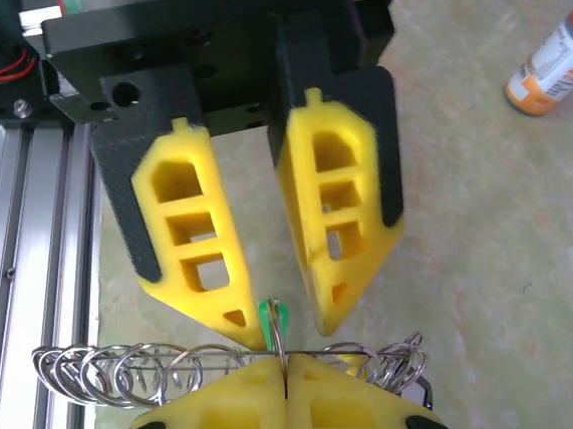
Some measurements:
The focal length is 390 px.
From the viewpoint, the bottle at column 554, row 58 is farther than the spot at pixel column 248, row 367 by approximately 28.3 centimetres.
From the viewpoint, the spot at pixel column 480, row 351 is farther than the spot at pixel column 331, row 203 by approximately 17.2 centimetres.
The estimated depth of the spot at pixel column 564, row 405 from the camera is 28.5 centimetres.
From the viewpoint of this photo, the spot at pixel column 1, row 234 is 26.8 centimetres away.
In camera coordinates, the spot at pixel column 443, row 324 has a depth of 29.6 centimetres.
